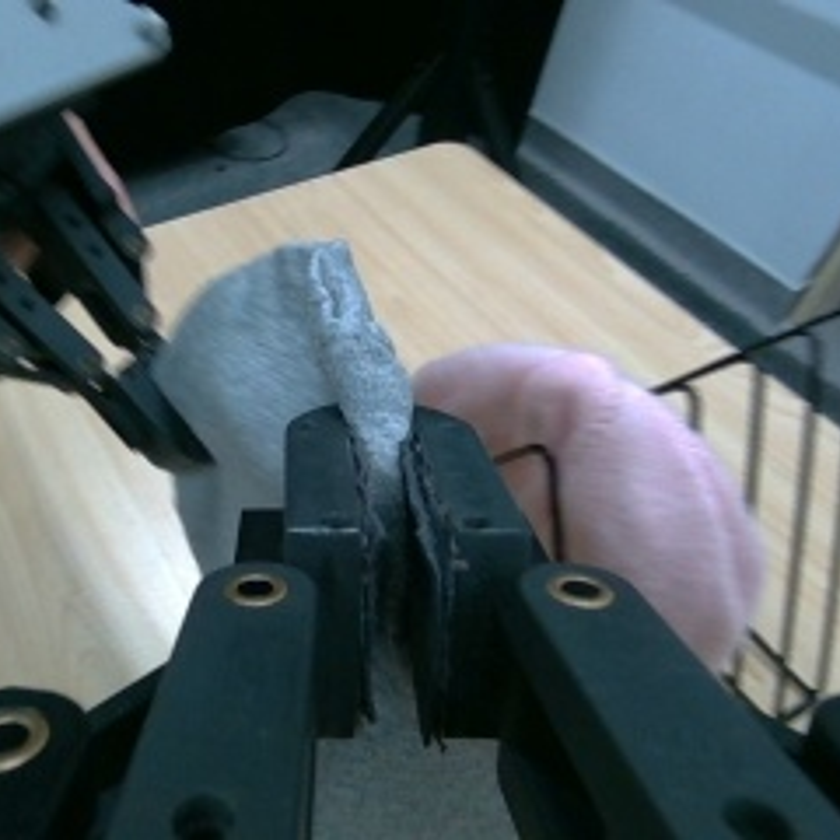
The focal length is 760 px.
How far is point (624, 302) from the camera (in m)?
0.562
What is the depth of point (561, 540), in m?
0.239
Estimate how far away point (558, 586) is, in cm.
7.1
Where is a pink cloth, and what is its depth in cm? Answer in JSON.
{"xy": [659, 526], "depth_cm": 22.2}
